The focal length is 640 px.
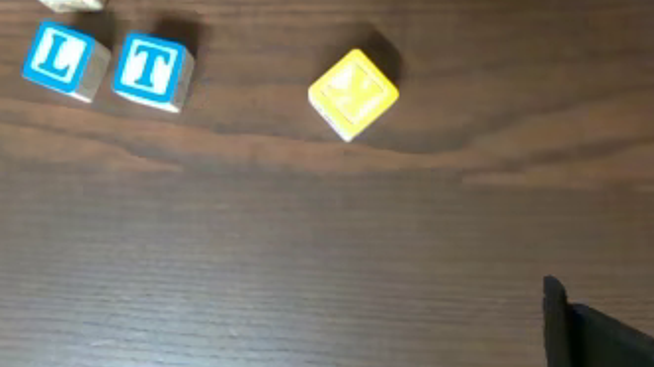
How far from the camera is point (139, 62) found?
29.3cm

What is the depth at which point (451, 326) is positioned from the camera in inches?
12.78

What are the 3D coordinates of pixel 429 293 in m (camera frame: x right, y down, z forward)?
(0.047, 0.052, 0.325)

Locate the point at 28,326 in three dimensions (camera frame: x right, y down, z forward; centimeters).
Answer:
(-15.5, 7.6, 31.8)

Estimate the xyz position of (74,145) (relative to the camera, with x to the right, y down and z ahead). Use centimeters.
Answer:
(-13.3, -2.0, 32.1)

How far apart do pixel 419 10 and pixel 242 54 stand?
91 millimetres

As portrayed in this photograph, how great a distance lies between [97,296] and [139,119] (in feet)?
0.311

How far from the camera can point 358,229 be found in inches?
12.78

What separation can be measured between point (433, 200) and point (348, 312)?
0.068 meters

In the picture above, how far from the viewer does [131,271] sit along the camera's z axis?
0.320 metres

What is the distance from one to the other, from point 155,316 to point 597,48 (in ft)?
0.828

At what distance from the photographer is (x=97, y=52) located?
30.0 cm

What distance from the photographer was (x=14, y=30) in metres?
0.322

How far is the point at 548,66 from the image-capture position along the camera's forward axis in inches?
12.99

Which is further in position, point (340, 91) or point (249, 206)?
point (249, 206)

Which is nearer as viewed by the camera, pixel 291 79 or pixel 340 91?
pixel 340 91

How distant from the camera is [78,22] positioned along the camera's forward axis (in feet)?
1.058

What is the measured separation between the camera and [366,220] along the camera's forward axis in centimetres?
32.5

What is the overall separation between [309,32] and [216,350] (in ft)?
0.547

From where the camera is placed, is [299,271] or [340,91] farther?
[299,271]

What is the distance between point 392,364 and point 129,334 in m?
0.130
